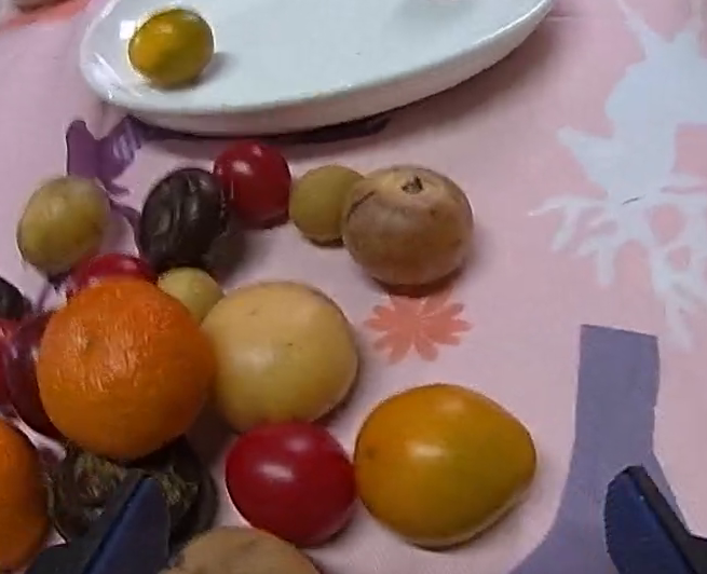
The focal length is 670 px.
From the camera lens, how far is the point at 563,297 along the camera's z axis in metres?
0.198

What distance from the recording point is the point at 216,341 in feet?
0.579

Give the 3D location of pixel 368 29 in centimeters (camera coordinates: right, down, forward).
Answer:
(0.7, -13.4, 32.7)

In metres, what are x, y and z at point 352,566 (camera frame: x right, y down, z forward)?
(-0.001, 0.070, 0.157)

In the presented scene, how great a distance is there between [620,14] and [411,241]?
207 mm

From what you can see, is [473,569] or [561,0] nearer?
[473,569]

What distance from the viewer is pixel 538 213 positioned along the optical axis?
0.734ft

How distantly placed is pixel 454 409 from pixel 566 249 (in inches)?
3.51

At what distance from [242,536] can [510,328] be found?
0.100m

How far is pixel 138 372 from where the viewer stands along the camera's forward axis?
0.478 feet

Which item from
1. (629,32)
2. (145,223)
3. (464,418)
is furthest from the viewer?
(629,32)

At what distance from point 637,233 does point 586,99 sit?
0.082m

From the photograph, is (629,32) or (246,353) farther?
(629,32)

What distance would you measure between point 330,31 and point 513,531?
10.65 inches

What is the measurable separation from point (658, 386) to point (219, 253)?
144 millimetres

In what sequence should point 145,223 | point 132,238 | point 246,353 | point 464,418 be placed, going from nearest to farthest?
1. point 464,418
2. point 246,353
3. point 145,223
4. point 132,238

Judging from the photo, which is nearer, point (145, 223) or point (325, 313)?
point (325, 313)

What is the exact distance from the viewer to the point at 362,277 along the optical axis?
222 millimetres

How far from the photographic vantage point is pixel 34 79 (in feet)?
1.238

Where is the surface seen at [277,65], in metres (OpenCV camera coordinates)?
(-0.038, -0.110, 0.316)

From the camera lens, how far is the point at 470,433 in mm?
142

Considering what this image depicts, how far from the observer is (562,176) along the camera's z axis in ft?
0.767

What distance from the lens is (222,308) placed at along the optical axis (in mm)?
182
